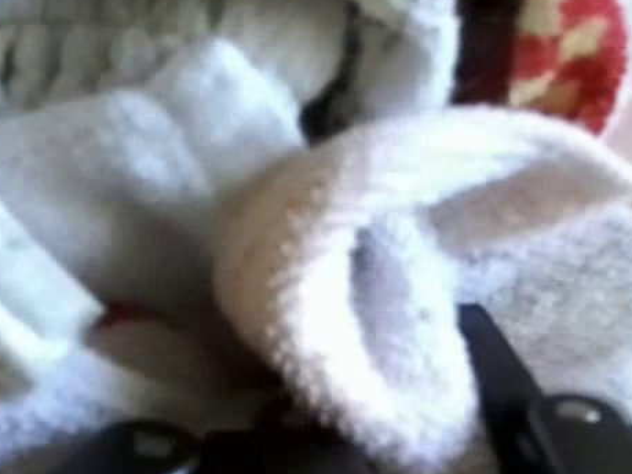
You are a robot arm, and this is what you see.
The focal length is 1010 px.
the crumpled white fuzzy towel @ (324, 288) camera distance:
117 mm
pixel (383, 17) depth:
122 mm
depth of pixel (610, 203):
135 mm
